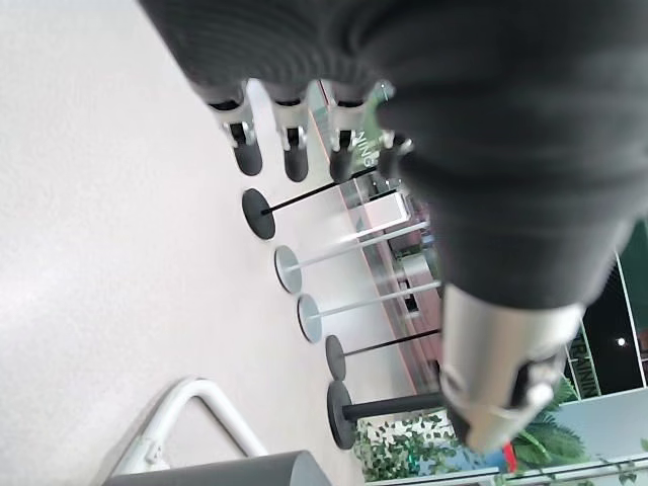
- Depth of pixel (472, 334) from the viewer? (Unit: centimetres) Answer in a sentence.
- The distance between the lens and pixel (472, 334) is 9.7 centimetres.
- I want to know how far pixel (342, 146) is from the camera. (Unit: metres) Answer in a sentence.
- Pixel (342, 146) sits 0.187 metres from the camera.
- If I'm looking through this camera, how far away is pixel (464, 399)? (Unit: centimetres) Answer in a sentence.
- Pixel (464, 399) appears at a camera distance of 11.3 centimetres.
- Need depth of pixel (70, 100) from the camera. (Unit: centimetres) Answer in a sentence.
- Looking through the camera, pixel (70, 100) is about 71.8 centimetres away.
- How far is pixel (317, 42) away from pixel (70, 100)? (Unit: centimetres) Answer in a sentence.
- Measured point to point, pixel (317, 42) and pixel (70, 100) are 91.5 centimetres apart.
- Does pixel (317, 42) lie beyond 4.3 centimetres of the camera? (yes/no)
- yes
